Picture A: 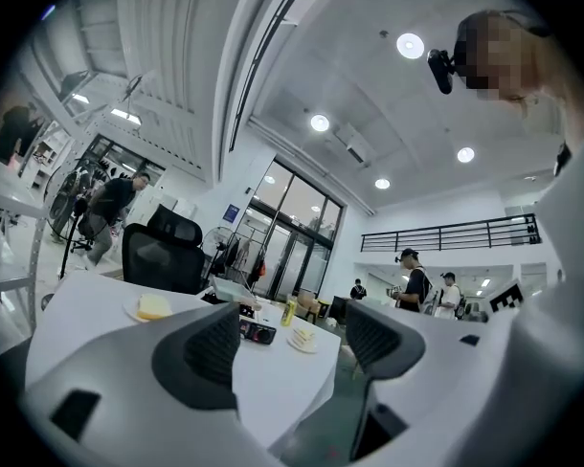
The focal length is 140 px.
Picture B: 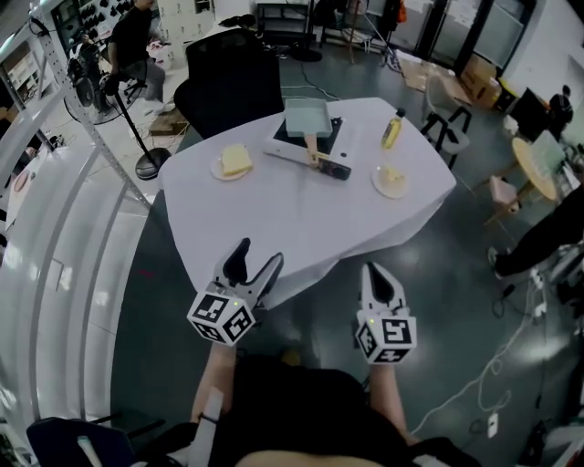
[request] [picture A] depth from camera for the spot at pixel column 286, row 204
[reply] 4.78 m
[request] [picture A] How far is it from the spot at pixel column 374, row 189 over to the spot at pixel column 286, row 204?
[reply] 3.87 m
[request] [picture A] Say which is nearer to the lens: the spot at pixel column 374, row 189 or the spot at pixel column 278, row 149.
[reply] the spot at pixel column 278, row 149
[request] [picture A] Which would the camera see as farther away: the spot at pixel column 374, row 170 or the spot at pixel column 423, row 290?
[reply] the spot at pixel column 374, row 170
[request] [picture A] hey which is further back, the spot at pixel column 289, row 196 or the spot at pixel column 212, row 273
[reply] the spot at pixel column 289, row 196
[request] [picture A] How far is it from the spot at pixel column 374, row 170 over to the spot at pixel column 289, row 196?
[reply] 3.39 m
